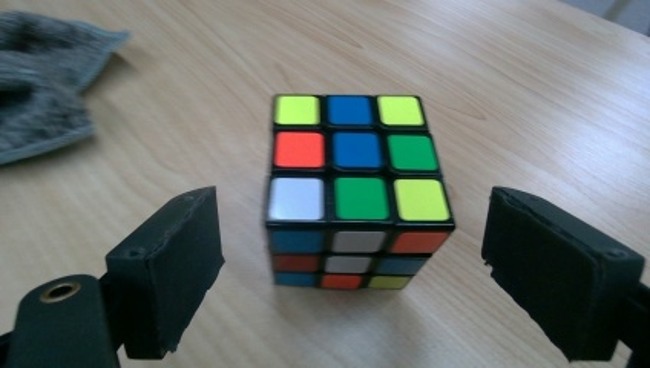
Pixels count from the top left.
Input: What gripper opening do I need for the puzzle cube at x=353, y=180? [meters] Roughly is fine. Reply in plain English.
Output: Side to side, the width of the puzzle cube at x=353, y=180 is about 0.05 m.
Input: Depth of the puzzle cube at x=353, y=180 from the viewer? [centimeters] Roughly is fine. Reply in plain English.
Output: The estimated depth of the puzzle cube at x=353, y=180 from the camera is 9 cm.
